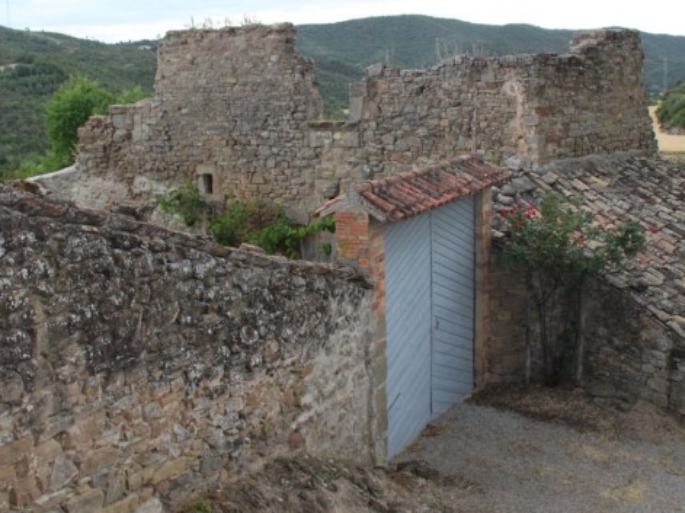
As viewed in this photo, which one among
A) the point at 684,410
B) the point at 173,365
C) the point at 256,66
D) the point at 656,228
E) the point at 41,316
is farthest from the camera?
the point at 256,66

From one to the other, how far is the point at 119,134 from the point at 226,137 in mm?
2165

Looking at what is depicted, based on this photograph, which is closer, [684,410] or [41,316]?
[41,316]

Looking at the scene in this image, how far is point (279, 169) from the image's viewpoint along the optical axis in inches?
525

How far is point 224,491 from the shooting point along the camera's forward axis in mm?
5537

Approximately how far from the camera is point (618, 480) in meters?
7.92

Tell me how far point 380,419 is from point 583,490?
1.93m

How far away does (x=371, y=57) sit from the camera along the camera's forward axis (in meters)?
38.7

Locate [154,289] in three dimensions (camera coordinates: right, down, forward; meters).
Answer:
(-1.05, 0.19, 4.88)

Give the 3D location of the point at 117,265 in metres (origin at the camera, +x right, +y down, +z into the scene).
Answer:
(-1.20, 0.04, 4.62)

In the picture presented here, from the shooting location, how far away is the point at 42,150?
28074 millimetres

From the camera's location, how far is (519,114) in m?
11.3

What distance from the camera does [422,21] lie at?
152 feet

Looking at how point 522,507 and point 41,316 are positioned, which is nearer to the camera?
point 41,316

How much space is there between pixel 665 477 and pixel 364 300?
3.43 metres

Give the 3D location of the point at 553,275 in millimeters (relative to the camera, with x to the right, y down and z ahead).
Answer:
(2401, 213, 9709)

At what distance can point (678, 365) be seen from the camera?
9.03m

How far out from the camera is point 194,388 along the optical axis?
529 centimetres

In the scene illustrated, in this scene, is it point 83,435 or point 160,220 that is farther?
point 160,220

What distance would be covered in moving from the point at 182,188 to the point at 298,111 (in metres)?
2.51

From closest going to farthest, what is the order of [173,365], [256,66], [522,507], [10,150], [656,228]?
[173,365] < [522,507] < [656,228] < [256,66] < [10,150]

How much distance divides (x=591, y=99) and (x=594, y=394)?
15.3ft

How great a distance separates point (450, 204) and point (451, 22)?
39.2 meters
